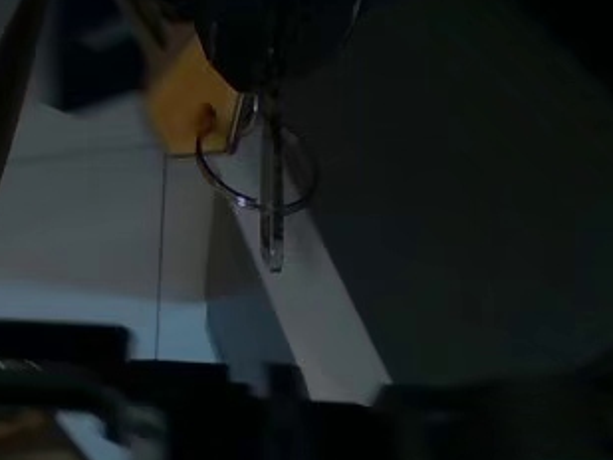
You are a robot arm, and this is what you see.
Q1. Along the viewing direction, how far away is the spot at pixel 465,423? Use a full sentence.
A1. The spot at pixel 465,423 appears at a camera distance of 0.215 m.

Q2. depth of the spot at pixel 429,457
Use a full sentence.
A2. The depth of the spot at pixel 429,457 is 0.208 m.

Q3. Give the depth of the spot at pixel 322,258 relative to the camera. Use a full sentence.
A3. Looking through the camera, the spot at pixel 322,258 is about 0.686 m away.

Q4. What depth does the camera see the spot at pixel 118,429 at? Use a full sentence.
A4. Measured from the camera, the spot at pixel 118,429 is 0.195 m away.

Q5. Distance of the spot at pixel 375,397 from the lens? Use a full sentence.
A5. The range from the camera to the spot at pixel 375,397 is 0.230 m.

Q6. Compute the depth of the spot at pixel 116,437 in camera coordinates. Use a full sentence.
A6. The picture puts the spot at pixel 116,437 at a depth of 0.199 m.

